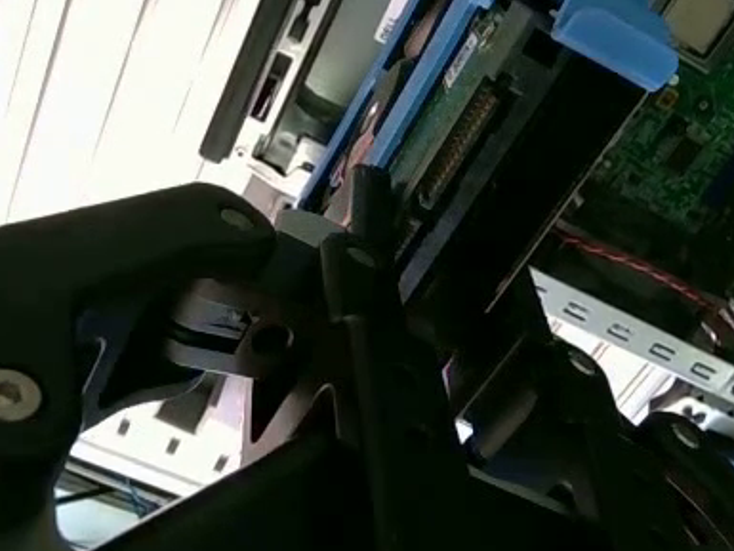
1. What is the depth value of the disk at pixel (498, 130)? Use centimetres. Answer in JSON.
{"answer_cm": 12.4}
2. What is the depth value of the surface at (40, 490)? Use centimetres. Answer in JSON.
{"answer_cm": 6.9}
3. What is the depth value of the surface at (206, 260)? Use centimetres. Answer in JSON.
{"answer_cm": 10.1}
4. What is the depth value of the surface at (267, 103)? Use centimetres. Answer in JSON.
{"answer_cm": 28.0}
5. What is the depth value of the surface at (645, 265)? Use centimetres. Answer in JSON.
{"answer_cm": 30.9}
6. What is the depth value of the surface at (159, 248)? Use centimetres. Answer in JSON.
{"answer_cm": 9.7}
